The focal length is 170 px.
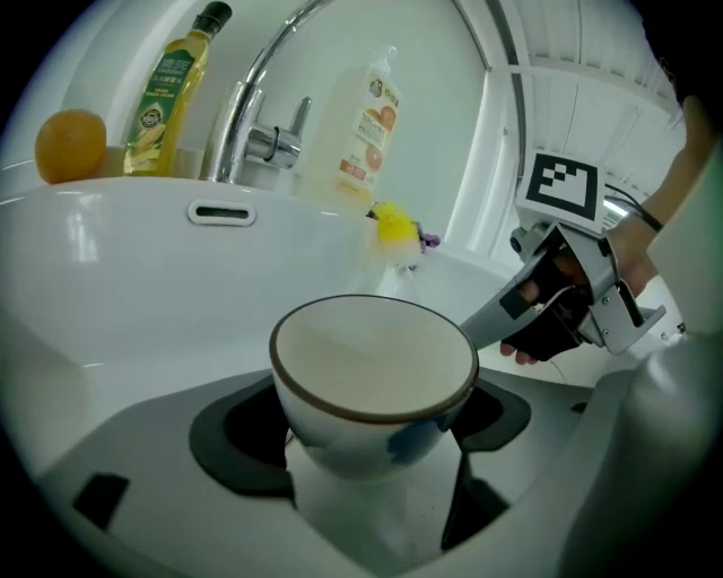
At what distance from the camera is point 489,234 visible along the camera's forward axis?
190.3cm

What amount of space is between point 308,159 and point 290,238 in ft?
0.39

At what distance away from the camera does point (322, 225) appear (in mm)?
177

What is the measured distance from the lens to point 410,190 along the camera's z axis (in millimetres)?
673

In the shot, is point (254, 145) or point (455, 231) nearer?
point (254, 145)

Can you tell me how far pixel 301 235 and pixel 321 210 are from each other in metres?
0.04

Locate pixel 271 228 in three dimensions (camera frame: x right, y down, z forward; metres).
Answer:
(-0.082, -0.051, 0.138)

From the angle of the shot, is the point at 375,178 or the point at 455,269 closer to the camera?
the point at 375,178

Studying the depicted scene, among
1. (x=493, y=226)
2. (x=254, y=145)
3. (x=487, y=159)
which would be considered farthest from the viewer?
(x=493, y=226)

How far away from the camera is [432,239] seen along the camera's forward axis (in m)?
0.31

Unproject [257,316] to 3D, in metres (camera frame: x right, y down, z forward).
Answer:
(-0.100, 0.029, 0.144)

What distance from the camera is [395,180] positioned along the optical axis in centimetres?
58.7

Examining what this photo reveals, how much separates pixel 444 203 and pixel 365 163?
101.3cm

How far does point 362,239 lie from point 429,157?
778 mm

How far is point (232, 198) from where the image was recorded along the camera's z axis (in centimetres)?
10.5

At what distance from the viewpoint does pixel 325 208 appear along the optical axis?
17.7 centimetres

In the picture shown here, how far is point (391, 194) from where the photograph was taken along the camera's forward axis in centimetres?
60.2
